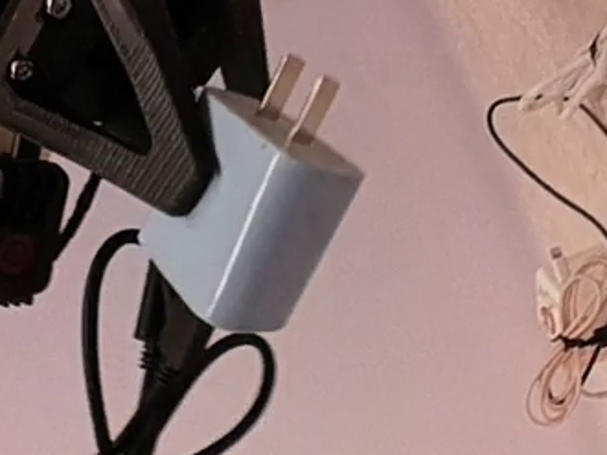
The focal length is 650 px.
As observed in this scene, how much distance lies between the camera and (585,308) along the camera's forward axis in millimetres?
339

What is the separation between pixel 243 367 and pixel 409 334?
0.626 ft

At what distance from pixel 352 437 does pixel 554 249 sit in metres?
0.297

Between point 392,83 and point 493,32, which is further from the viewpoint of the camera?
point 392,83

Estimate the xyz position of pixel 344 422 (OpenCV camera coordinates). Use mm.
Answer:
(45, 212, 686)

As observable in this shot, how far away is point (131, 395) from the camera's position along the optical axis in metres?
0.737

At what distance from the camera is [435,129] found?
823mm

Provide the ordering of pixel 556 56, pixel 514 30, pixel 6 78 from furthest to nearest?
pixel 514 30
pixel 556 56
pixel 6 78

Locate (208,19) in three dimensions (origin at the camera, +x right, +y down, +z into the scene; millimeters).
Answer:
(-30, -64, 194)

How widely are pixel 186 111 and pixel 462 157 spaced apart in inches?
27.69

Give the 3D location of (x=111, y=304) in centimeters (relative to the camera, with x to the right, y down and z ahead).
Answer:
(-24.2, 9.8, 79.3)

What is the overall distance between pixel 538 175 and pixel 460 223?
0.436 feet

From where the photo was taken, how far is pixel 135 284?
79.9 cm

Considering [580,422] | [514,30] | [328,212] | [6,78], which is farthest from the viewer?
[580,422]

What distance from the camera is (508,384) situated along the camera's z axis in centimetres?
67.3

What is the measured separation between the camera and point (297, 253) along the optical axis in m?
0.132

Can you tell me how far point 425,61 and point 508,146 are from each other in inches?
8.20

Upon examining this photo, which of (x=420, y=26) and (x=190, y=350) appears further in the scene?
(x=420, y=26)

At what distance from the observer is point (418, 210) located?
777 mm

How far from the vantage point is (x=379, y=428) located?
67.6 cm

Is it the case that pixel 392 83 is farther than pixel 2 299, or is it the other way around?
pixel 392 83

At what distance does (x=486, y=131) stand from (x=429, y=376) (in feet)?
1.064

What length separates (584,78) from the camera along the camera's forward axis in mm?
411
